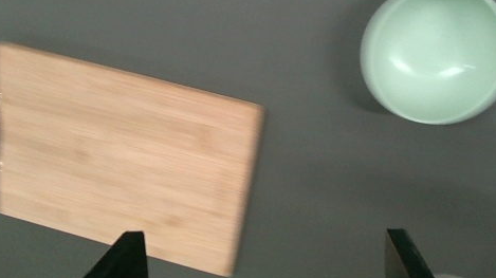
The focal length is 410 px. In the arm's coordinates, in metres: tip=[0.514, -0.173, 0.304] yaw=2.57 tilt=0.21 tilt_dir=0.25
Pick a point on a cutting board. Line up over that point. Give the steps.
Cutting board: pixel (121, 146)
Going straight down, the gripper lands at: (322, 91)
Offset right in the picture ≈ -0.248 m
Offset up in the picture ≈ -0.069 m
Picture right, in the arm's axes = (cos(yaw), sin(yaw)) = (cos(2.57), sin(2.57)) = (-0.841, 0.541)
Picture up, in the arm's axes = (-sin(yaw), cos(yaw)) = (-0.541, -0.841)
Move = offset right * picture right + offset up * picture up = -0.248 * (-0.841, 0.541) + (-0.069) * (-0.541, -0.841) = (0.246, -0.076) m
New position = tip + move = (0.514, -0.173) + (0.246, -0.076) = (0.760, -0.249) m
Length of the move = sqrt(0.246^2 + (-0.076)^2) = 0.257 m
Lined up before the move (within 0.02 m)? 0.257 >= 0.02, so no
